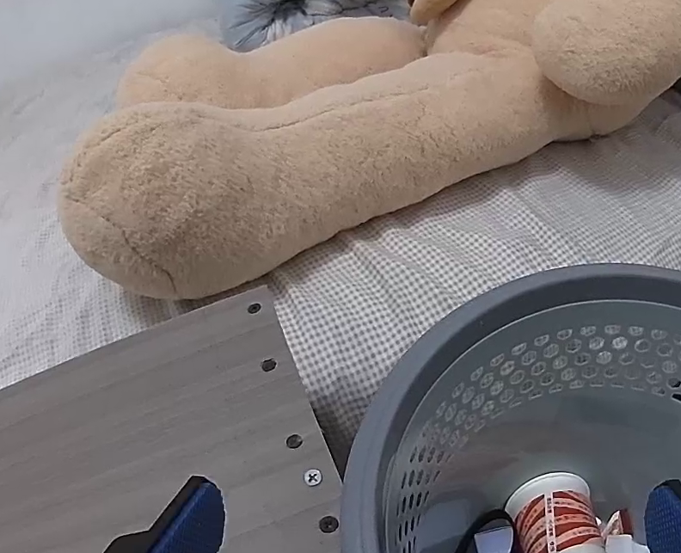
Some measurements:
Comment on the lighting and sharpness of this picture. The scene is evenly lit and fairly clear, with a slightly soft look.
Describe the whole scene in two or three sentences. A large tan plush toy lies on a light checked cloth, with its legs stretched across the upper part of the view. In the foreground are a grey wood-grain panel with screws or holes along its edge and a round grey basket with perforated sides. The basket holds a red and white paper cup and a few other items, and the blue and black tips of a gripper show at the bottom.
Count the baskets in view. One basket.
How far away from the viewer does the point at <6, 474> sit? around 24.7 centimetres
